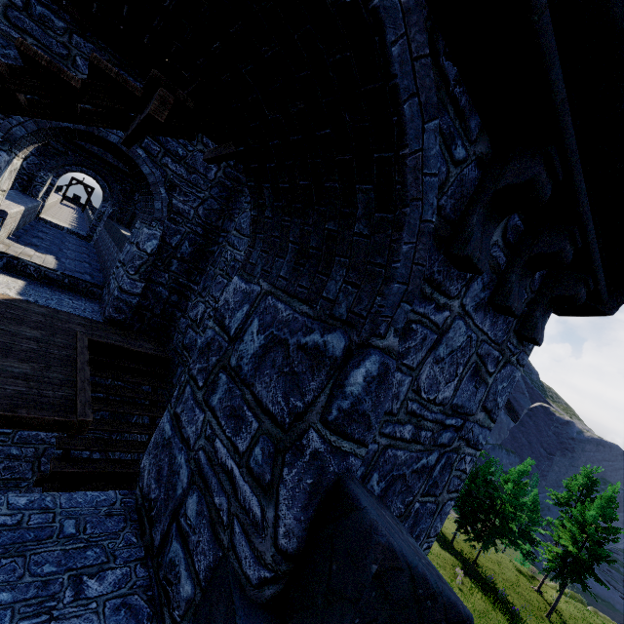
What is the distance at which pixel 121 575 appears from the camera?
2.68 metres

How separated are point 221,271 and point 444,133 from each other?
6.76m

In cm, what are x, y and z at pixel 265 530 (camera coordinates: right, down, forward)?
(-30, 142, 203)

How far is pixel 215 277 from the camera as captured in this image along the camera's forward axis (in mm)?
8039

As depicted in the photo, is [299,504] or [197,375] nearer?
[299,504]

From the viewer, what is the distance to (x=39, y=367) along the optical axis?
4.95 m

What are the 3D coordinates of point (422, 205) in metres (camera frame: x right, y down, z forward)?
(0.66, -0.64, 1.87)

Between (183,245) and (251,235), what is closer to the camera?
(251,235)

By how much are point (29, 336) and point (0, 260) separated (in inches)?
171

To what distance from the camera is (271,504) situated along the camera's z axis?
2.06 m

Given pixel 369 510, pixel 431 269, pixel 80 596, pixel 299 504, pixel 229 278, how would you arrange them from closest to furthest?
pixel 369 510 < pixel 299 504 < pixel 431 269 < pixel 80 596 < pixel 229 278

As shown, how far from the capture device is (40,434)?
814 cm

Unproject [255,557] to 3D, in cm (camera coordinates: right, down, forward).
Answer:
(-36, 158, 201)

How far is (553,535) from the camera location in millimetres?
28578

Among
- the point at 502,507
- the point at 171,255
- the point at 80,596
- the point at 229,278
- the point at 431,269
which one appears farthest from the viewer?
the point at 502,507

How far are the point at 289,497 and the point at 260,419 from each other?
0.61 metres

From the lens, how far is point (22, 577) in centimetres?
235

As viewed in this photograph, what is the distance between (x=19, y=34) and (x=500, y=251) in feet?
30.3

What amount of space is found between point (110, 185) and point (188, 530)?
1938 centimetres

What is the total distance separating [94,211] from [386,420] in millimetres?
44049

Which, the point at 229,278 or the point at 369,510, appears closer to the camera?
the point at 369,510

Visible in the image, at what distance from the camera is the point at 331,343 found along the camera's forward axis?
2.18 meters

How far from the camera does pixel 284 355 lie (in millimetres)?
2494
